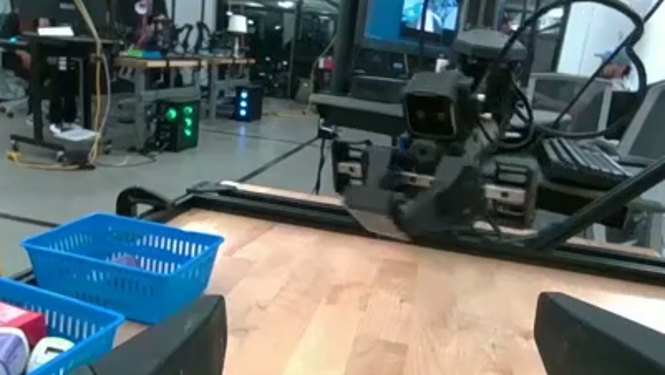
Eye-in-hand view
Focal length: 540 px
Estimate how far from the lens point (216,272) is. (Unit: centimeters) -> 59.1 centimeters
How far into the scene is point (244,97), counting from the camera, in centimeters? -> 493.1 centimeters
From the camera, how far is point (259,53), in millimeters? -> 5008 millimeters
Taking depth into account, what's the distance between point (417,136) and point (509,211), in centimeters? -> 10.0 centimeters
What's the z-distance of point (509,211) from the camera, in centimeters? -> 44.9 centimeters
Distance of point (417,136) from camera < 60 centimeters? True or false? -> true
